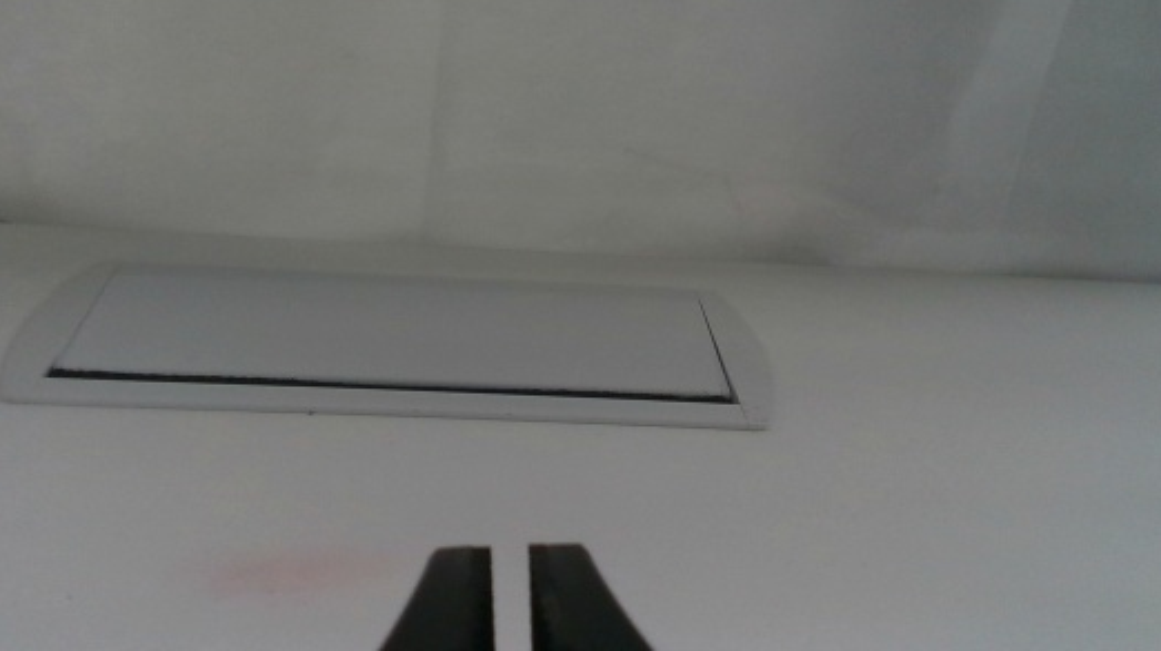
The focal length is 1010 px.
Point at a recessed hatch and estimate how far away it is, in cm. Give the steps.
Pixel: (154, 336)
Edge pixels: (20, 331), (756, 357)
Size in pixels = sqrt((756 - 20)**2 + (357 - 331)**2) = 736 px
Actual size ~ 34.0 cm
Distance = focal length * actual size / size in pixels = 1010 * 34.0 / 736 = 46.7 cm
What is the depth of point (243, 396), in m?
0.424
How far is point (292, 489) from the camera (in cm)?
37.8
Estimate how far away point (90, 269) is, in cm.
51.1
